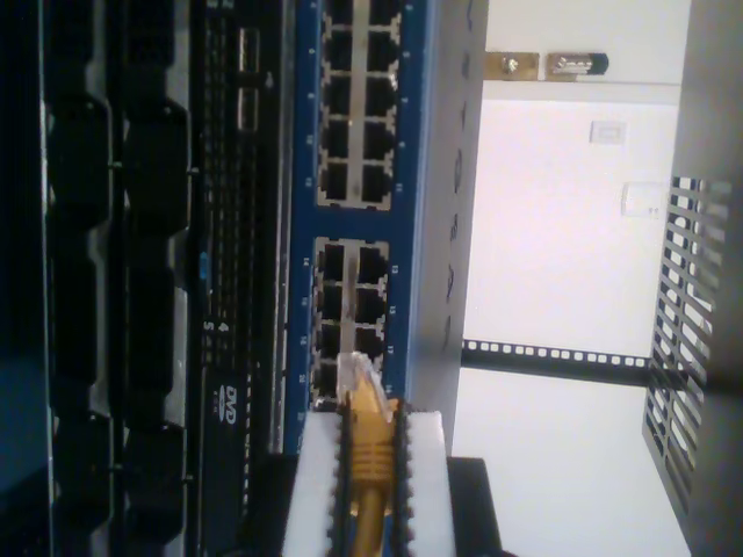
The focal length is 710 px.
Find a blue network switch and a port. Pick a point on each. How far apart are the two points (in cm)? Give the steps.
Blue network switch: pixel (388, 92), depth ≈ 23.0 cm
Port: pixel (249, 35), depth ≈ 22.6 cm
Gap in the image plane ≈ 4.7 cm
Depth gap = 23.0 - 22.6 = 0.4 cm
Straight-line distance = √(gap in the image plane² + depth gap²) = √(4.7² + 0.4²) = 4.7 cm
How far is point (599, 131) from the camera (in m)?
3.136
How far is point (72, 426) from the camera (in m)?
0.258
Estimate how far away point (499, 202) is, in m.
3.203
